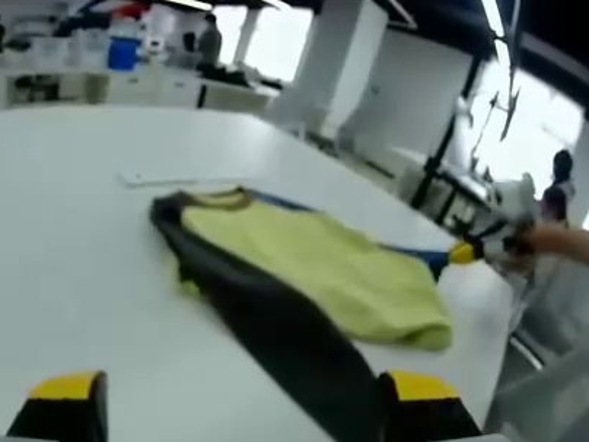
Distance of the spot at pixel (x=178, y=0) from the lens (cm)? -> 485.3 centimeters
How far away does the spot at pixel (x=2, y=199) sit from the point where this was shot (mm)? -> 283 millimeters
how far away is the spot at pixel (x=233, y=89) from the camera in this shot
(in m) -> 2.653 meters
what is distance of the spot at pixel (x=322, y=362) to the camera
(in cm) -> 27.3 centimeters
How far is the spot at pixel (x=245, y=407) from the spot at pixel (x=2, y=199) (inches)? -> 16.3 inches
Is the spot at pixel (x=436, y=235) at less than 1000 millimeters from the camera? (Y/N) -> Y
